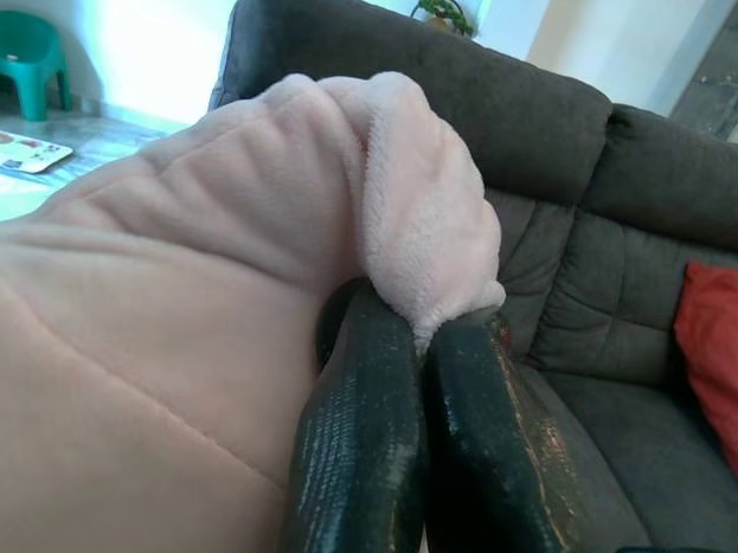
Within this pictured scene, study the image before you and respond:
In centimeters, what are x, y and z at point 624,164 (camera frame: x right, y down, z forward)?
(49.4, -21.8, 91.3)

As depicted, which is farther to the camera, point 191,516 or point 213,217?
point 213,217

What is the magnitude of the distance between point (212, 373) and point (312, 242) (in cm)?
3.4

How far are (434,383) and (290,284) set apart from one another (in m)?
0.050

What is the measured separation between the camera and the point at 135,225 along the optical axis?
0.338 ft

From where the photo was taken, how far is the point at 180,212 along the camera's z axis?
0.340ft

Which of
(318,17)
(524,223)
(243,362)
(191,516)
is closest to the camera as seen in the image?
(191,516)

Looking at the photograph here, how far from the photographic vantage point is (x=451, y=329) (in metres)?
0.072

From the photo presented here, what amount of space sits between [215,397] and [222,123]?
6.1 centimetres

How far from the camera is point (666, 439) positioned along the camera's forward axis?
0.862 m

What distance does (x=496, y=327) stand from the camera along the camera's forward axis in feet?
0.246

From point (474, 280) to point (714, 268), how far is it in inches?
45.65

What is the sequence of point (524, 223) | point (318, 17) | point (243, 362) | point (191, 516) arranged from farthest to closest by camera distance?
point (524, 223)
point (318, 17)
point (243, 362)
point (191, 516)

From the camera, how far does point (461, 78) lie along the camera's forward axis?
0.815 m

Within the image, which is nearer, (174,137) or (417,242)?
(417,242)

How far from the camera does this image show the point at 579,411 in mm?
880

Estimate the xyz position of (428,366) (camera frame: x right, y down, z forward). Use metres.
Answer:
(0.008, 0.013, 0.069)

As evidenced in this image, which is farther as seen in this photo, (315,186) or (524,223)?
(524,223)

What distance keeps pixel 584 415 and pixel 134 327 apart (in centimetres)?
93.1

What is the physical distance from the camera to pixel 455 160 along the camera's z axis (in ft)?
0.333

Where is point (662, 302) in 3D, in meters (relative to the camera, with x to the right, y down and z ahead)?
(0.611, 0.054, 0.986)

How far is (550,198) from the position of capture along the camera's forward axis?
0.923 m
